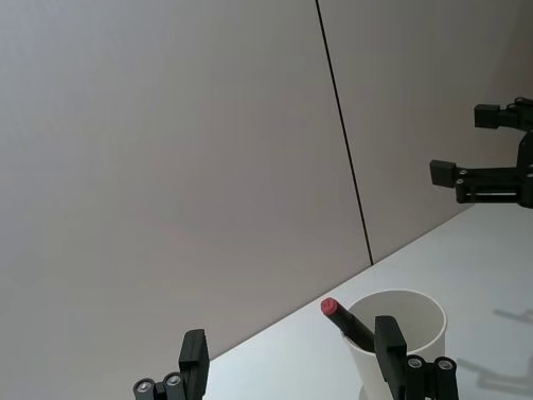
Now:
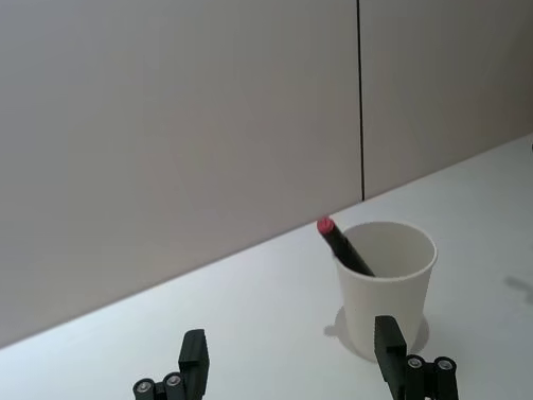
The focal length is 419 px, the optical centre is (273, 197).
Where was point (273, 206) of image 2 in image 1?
[282, 283]
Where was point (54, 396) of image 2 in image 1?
out of view
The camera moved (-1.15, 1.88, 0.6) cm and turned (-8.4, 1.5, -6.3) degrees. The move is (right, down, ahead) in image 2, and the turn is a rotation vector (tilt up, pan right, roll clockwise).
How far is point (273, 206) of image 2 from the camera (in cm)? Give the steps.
Match in image 1: (282, 283)
Lens distortion: small
Without the rotation = (282, 283) rotated by (8.4, -1.5, 6.3) degrees = (265, 220)
Shift in y = 220 - 206 = 14 px
Pixels from centre = 220 - 197 = 23 px
Depth = (focal length × move down - pixels from centre × move ahead) / shift = (419 × 1.88 - 23 × 0.6) / 14 = (787.72 - 13.8) / 14 = 773.92 / 14 = 55.3 cm
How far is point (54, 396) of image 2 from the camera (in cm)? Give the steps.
Match in image 1: out of view, so can't triangulate
Estimated depth ≈ 40.4 cm
